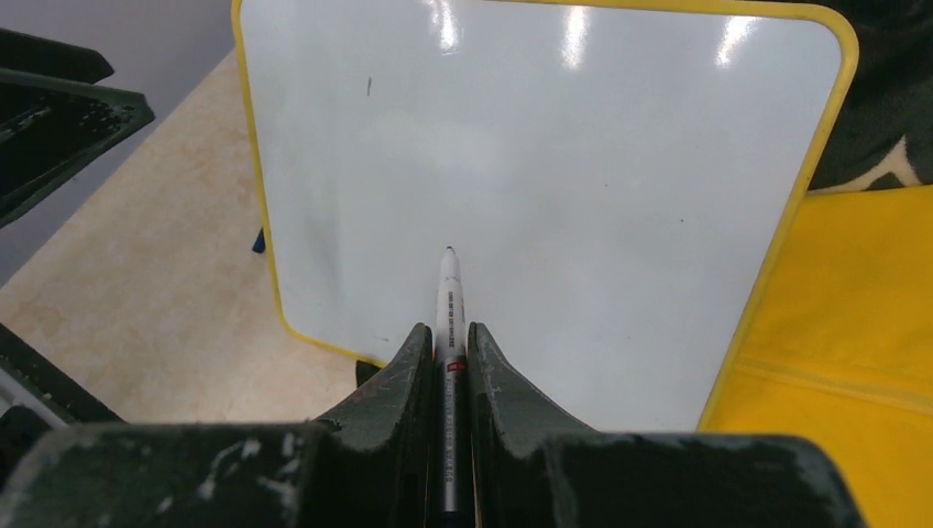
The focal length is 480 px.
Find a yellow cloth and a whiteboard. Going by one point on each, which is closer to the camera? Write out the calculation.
Yellow cloth: at (831, 378), depth ≈ 31.1 cm
Whiteboard: at (571, 140), depth ≈ 26.3 cm
Compare the depths: 26.3 < 31.1
Closer to the camera: whiteboard
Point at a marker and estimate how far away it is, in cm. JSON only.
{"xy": [451, 404], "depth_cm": 10.3}
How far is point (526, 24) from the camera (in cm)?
24.6
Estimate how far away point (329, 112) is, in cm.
31.3
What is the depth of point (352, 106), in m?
0.304
